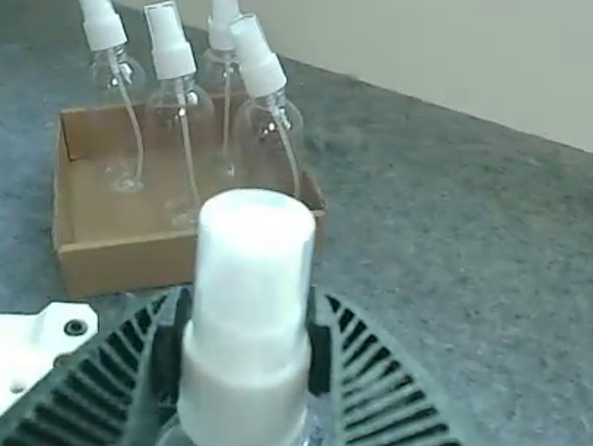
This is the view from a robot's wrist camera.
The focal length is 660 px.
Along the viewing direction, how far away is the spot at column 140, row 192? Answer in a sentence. Its depth is about 0.443 meters.
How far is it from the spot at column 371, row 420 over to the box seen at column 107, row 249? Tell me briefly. Somewhere around 0.281 meters.
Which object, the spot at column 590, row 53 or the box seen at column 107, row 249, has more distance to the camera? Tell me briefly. The spot at column 590, row 53.
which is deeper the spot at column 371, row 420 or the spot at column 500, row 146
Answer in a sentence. I think the spot at column 500, row 146.
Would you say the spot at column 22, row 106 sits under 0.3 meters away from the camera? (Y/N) N
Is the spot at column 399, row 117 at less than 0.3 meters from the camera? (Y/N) N
